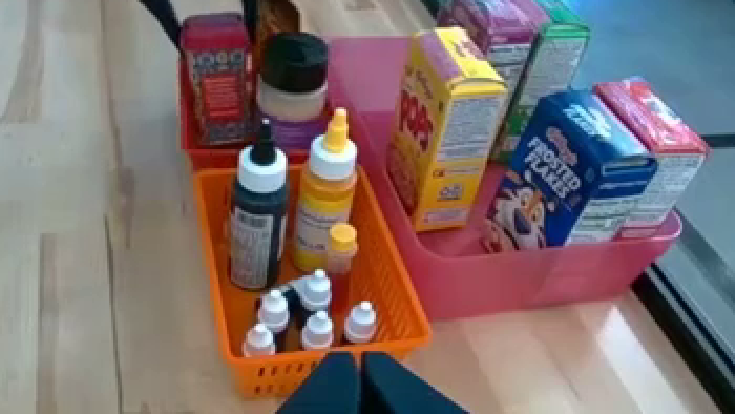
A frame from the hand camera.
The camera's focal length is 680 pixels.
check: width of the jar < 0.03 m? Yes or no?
no
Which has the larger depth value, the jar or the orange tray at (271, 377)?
jar
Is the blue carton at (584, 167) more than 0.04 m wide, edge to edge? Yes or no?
yes
